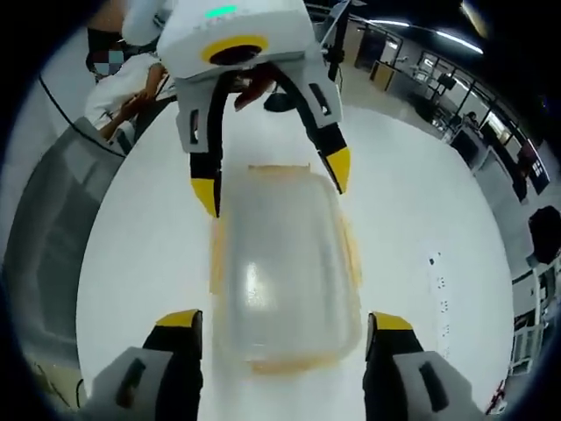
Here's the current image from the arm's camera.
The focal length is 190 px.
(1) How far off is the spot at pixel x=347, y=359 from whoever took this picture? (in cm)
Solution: 16.0 centimetres
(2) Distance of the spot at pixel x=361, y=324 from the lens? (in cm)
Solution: 18.2 centimetres
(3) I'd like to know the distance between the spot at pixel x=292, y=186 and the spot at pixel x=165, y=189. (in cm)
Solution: 20.2 centimetres
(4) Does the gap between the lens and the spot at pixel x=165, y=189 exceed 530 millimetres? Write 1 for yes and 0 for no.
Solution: 0
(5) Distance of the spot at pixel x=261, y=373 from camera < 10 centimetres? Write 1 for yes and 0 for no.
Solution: 0
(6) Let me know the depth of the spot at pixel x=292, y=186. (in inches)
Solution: 10.6 inches
